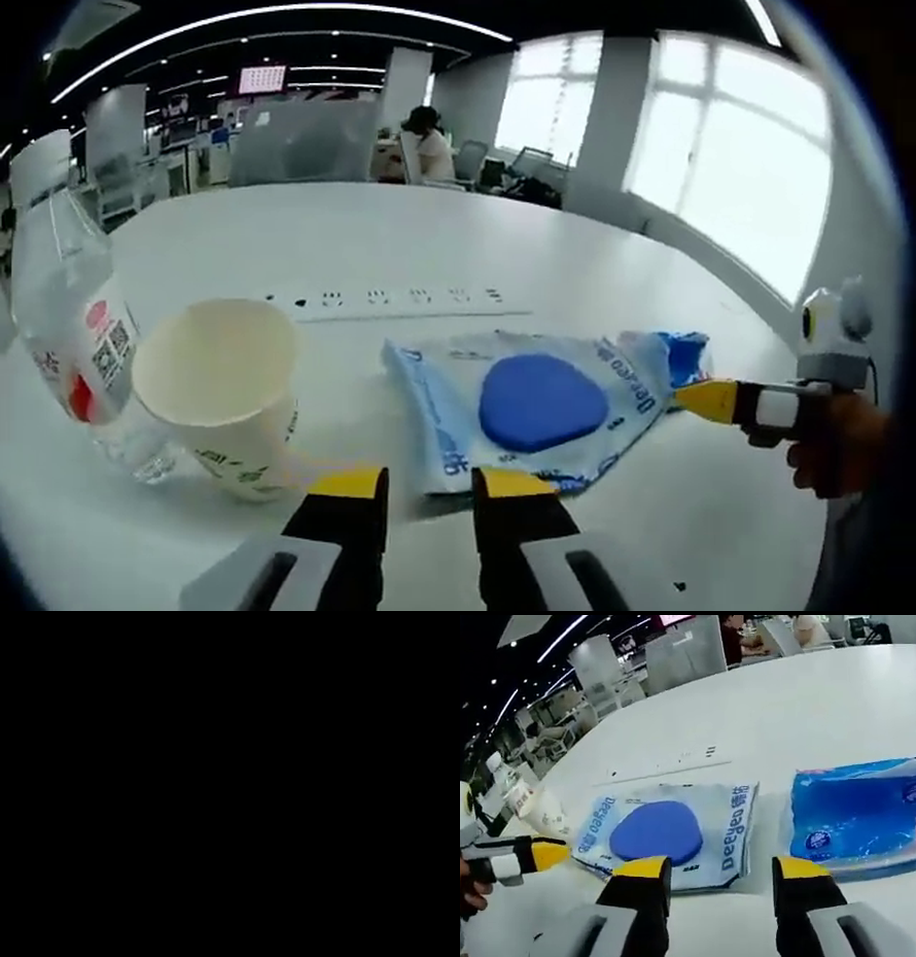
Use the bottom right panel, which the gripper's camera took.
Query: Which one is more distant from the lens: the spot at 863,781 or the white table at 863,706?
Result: Looks like the white table at 863,706.
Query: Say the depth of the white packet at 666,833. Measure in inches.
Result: That's 8.4 inches.
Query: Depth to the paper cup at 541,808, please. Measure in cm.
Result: Looks like 25.7 centimetres.
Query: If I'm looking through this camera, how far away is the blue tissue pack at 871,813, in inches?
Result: Its depth is about 4.6 inches.
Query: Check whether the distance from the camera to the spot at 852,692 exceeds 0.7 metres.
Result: no
